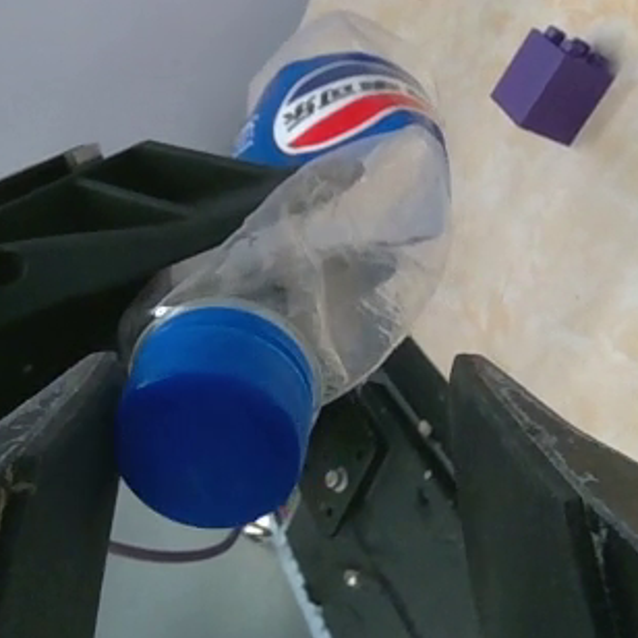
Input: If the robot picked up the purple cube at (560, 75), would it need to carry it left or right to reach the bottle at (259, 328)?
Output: left
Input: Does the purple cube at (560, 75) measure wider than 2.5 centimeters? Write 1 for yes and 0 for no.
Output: 1
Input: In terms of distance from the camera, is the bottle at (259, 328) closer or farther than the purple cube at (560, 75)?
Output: closer
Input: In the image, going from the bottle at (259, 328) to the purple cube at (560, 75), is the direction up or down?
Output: up
